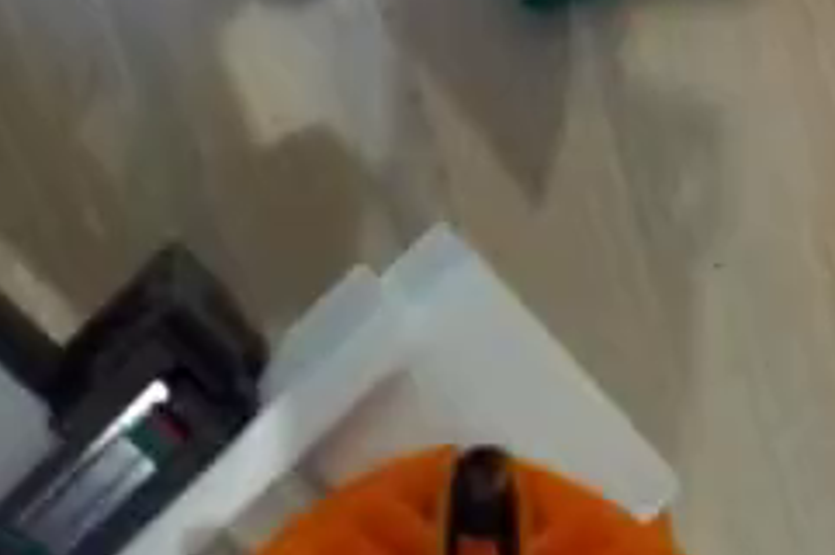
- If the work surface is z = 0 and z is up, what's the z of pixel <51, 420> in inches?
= 7.1
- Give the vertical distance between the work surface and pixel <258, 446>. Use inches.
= 7.1
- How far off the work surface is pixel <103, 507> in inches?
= 7.3
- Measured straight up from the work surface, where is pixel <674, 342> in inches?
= 0.0
